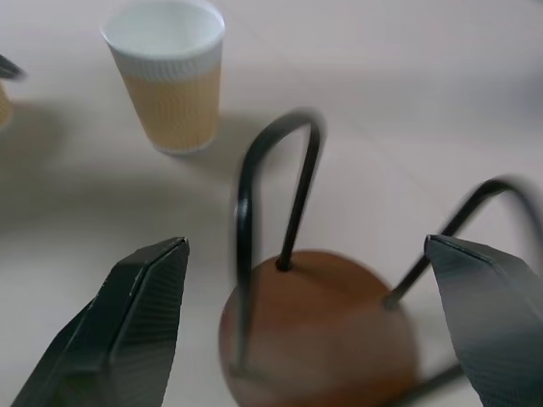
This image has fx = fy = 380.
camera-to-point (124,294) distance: 0.068 metres
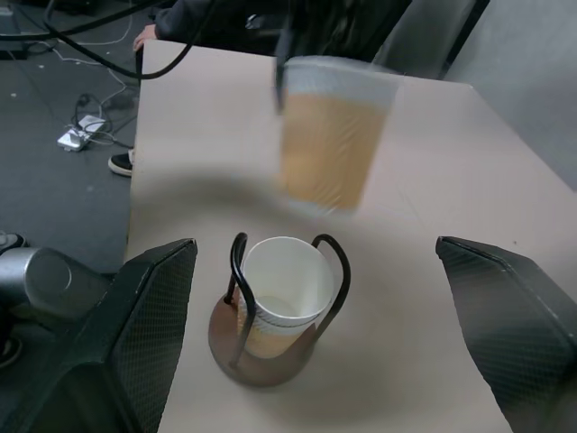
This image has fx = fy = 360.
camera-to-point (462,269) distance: 0.090 metres
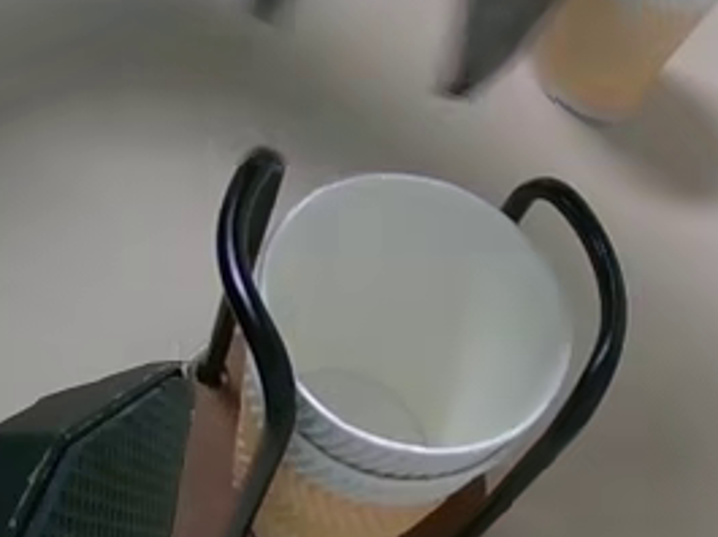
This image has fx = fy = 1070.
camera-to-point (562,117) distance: 0.437 metres
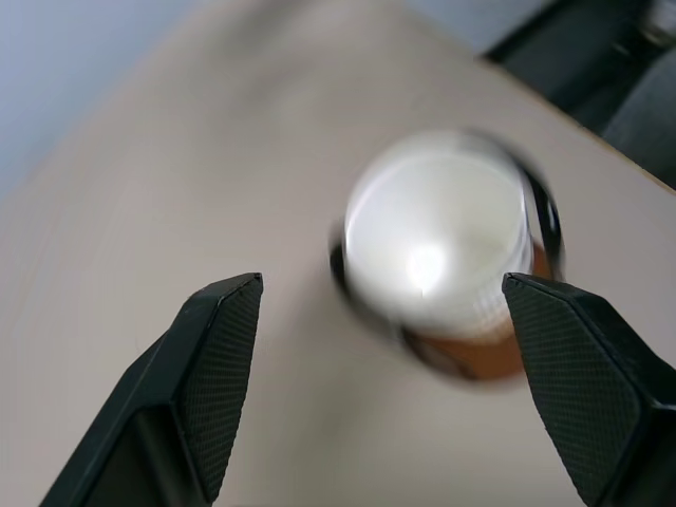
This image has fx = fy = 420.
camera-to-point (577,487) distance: 0.073 metres
